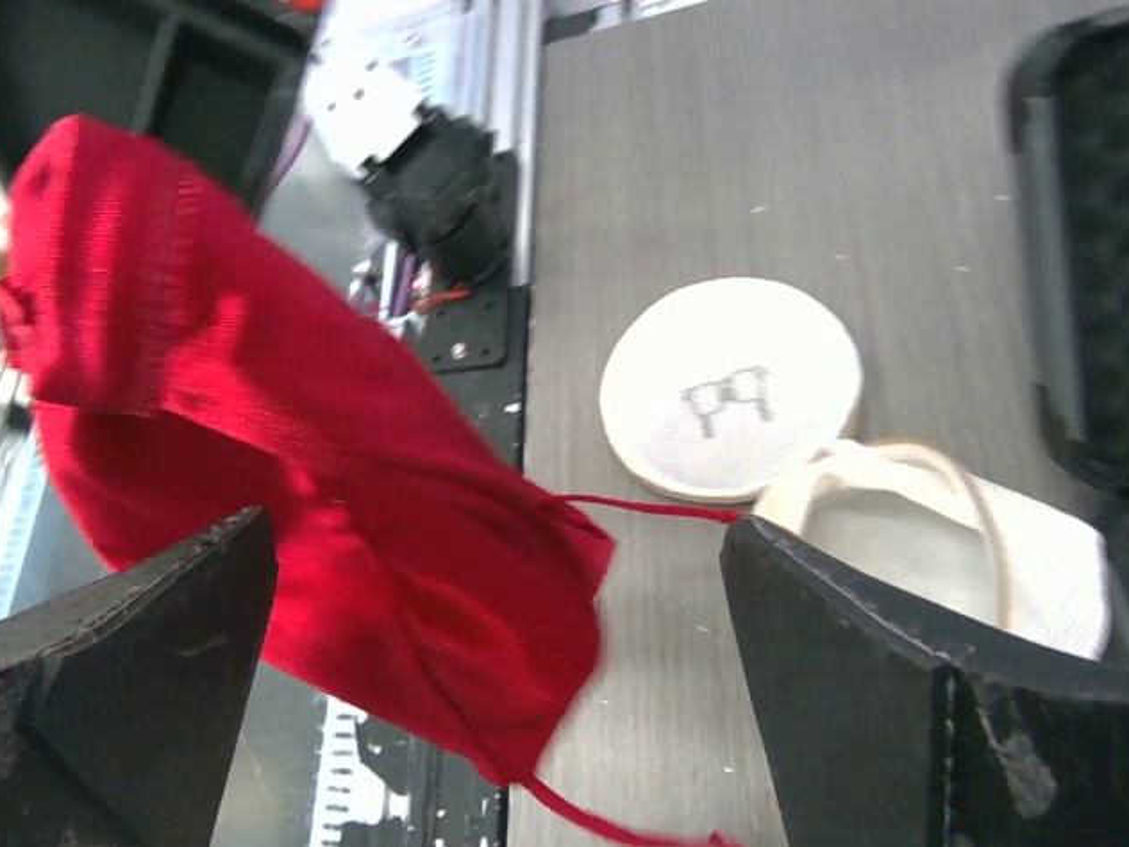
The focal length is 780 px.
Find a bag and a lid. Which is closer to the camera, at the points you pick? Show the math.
Bag: pixel (229, 397), depth ≈ 10.5 cm
Lid: pixel (735, 374), depth ≈ 50.7 cm
Compare the depths: 10.5 < 50.7
Closer to the camera: bag
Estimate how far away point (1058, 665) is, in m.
0.077
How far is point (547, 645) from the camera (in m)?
0.153
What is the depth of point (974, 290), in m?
0.472
